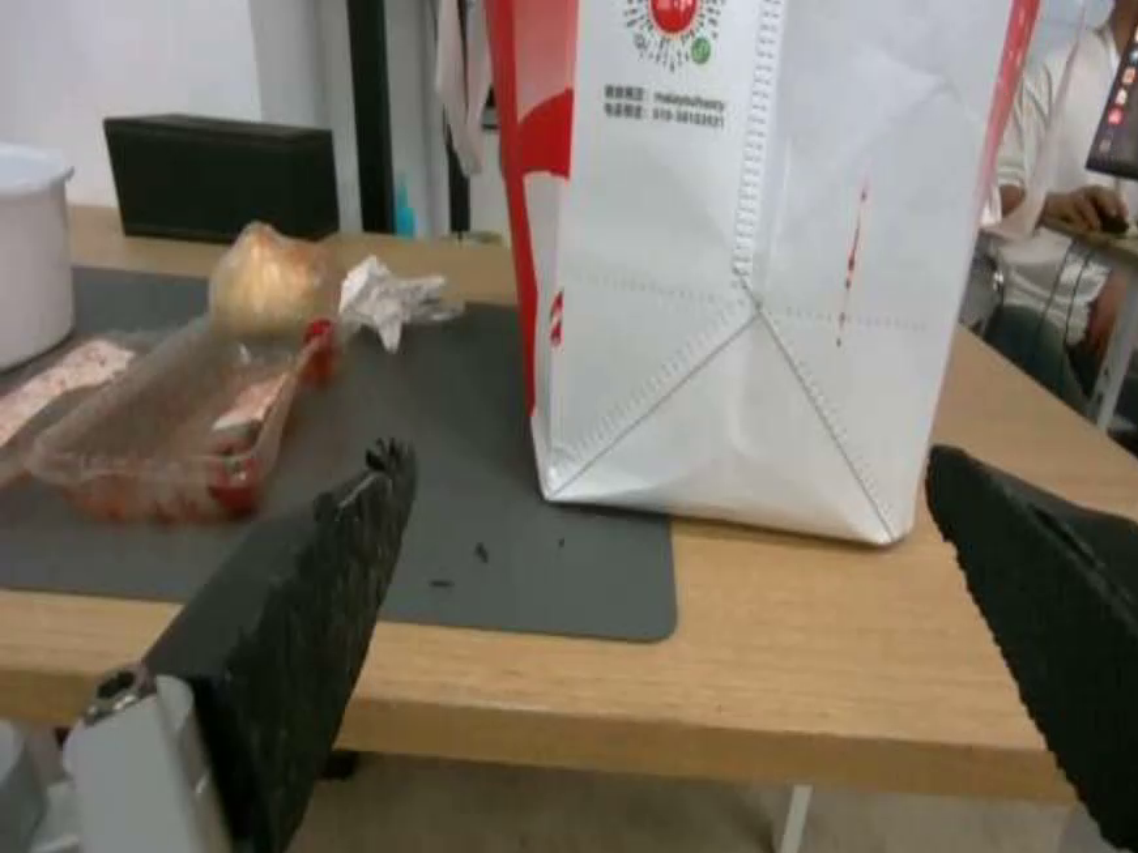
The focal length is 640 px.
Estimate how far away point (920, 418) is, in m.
0.338
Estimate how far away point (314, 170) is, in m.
0.777
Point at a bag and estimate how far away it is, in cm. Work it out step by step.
Location: (746, 179)
Endpoints: (516, 271), (967, 271)
Size in pixels = 967 − 516 = 451 px
Real size ≈ 23.6 cm
Distance = focal length × real size / size in pixels = 640 × 23.6 / 451 = 33.5 cm
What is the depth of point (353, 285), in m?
0.509
